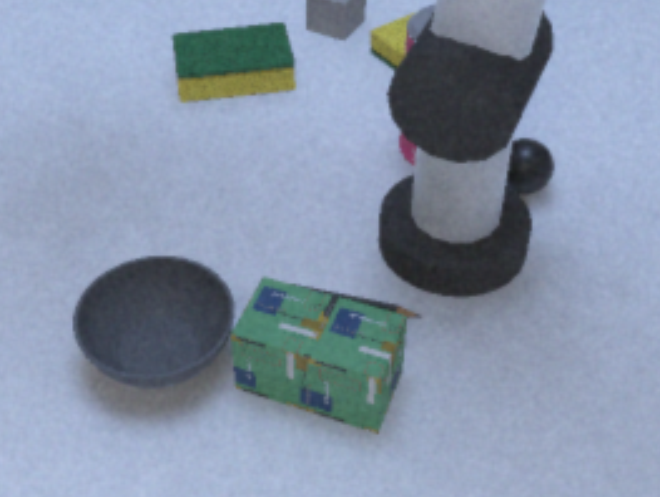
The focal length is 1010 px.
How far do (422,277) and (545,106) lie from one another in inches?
9.79

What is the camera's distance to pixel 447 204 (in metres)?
0.690

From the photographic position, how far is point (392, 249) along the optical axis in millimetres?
720

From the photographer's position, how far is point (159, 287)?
0.700m

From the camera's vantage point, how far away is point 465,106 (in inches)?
24.16

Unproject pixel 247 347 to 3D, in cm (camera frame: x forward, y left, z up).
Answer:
(62.8, 5.1, -6.1)

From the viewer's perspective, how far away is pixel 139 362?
67.1 cm

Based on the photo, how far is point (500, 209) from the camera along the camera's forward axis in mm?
714

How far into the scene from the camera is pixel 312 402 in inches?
25.28

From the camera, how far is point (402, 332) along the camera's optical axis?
25.01 inches

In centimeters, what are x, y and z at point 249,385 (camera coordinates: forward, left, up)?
(65.4, 5.2, -8.7)

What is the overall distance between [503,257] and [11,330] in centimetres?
34.2

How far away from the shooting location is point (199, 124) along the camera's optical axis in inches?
33.92

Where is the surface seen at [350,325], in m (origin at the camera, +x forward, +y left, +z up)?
(0.630, -0.012, -0.047)

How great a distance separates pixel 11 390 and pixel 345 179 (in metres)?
0.307
